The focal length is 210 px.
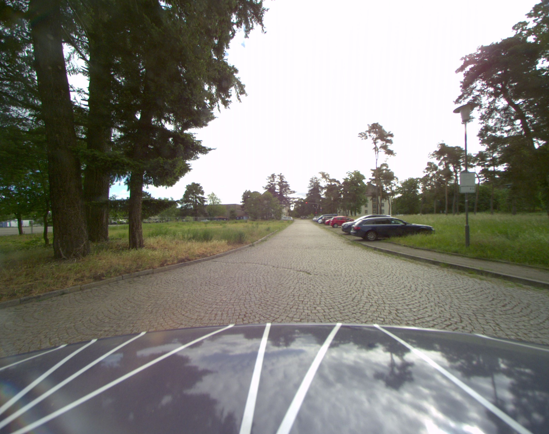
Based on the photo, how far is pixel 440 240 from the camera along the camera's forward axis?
941 cm

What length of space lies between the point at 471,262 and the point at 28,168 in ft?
42.3

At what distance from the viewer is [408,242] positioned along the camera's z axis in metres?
10.6

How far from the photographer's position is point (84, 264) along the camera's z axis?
19.6 ft

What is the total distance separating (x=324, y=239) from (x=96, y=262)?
1290 cm

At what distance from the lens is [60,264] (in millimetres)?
5791

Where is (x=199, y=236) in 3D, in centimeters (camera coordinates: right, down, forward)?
(-497, 130, 1354)

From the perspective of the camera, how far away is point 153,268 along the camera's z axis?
651 cm

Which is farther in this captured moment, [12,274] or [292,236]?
[292,236]

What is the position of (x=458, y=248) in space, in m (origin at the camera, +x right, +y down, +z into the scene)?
(7.01, 1.20, 8.17)

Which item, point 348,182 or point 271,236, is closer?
point 271,236

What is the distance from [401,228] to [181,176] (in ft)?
39.9

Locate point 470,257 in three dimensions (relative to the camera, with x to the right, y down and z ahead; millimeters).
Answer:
(6617, 1383, 7217)

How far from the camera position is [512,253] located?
658cm

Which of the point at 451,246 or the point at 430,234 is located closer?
the point at 451,246

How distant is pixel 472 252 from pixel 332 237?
9.16m

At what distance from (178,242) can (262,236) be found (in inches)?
292

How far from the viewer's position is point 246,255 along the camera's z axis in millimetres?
9493

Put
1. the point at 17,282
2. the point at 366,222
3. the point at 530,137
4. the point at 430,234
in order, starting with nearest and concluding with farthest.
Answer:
the point at 17,282 < the point at 430,234 < the point at 366,222 < the point at 530,137

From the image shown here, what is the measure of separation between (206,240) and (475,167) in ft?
283

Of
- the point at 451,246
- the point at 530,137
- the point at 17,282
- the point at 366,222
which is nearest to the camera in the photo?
the point at 17,282

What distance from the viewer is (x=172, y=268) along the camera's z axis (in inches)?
276

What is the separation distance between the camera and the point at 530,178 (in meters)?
21.8
